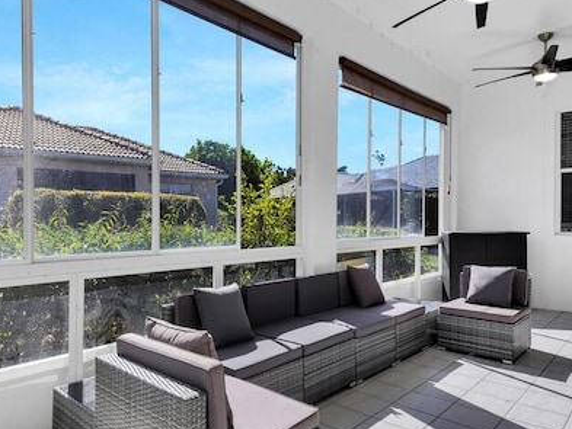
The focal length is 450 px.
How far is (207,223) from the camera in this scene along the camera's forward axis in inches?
149

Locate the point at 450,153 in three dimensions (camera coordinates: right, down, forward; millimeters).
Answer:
(2654, -988, 7666)

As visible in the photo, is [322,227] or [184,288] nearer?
[184,288]

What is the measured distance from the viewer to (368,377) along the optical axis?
3.85 meters

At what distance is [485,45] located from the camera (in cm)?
612

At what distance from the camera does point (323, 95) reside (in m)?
4.83

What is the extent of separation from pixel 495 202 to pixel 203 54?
5.53 metres

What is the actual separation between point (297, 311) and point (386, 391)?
0.99m

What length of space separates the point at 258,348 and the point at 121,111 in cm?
193

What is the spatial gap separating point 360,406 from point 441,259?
4583 millimetres

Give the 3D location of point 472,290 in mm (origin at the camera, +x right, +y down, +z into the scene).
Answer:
(1983, 820, 5030)

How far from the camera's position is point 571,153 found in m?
6.91

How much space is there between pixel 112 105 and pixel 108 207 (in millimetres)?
719

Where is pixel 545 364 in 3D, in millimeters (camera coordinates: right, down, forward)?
(2377, 1392, 4367)

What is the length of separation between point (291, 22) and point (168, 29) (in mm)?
1399

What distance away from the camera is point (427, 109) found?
6947 millimetres

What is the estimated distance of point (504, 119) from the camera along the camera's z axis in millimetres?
7384

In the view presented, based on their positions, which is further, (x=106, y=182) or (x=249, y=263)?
(x=249, y=263)

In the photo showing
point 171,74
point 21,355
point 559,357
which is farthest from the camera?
point 559,357

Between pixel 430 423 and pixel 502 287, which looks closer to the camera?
pixel 430 423

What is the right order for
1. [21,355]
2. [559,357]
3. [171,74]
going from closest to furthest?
[21,355] → [171,74] → [559,357]

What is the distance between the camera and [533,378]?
13.0ft

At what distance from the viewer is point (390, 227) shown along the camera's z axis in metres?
6.34
